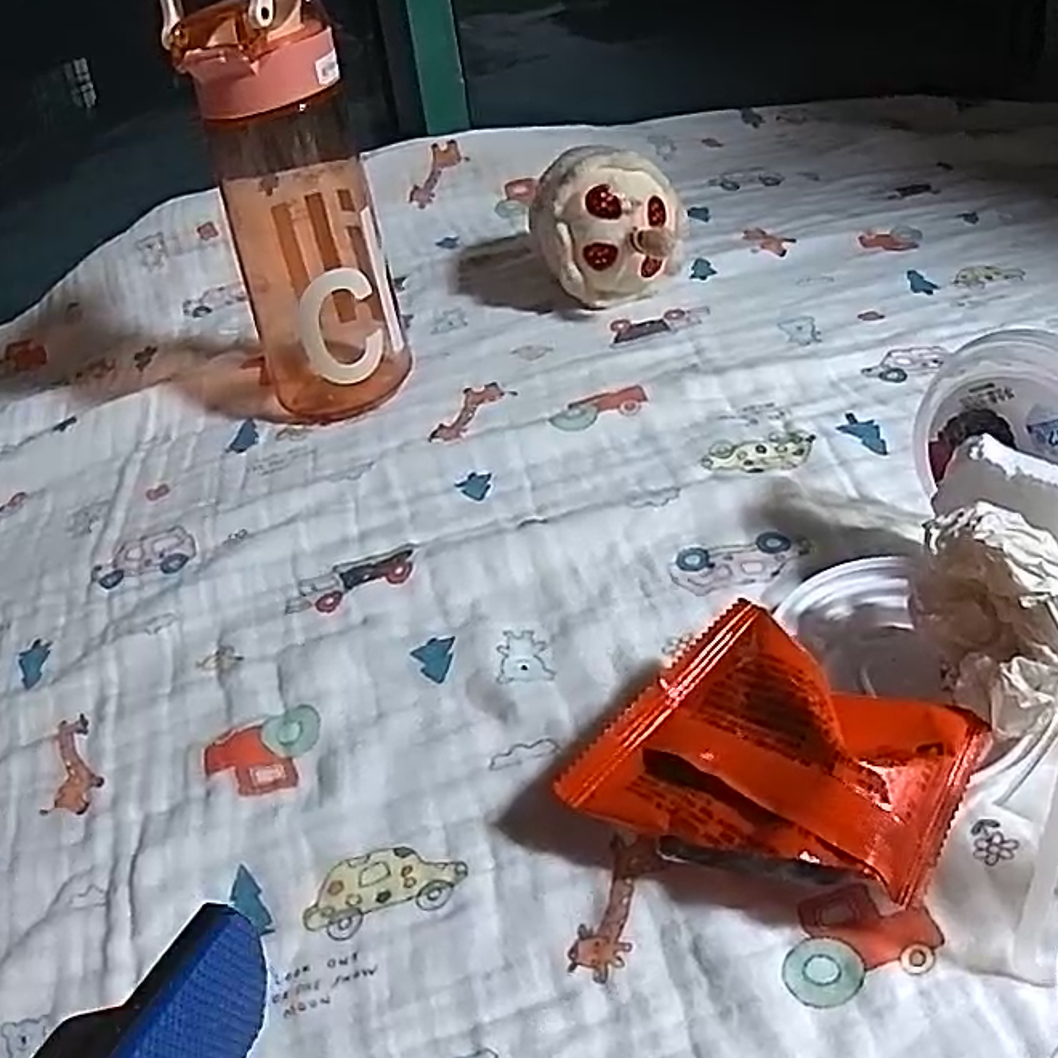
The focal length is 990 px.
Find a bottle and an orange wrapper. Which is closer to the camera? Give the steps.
Bottle: at (260, 61), depth ≈ 33.6 cm
Orange wrapper: at (733, 757), depth ≈ 26.4 cm
Comparison: 26.4 < 33.6
Answer: orange wrapper
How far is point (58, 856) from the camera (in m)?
0.292
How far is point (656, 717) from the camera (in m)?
0.284
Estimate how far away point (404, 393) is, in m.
0.478
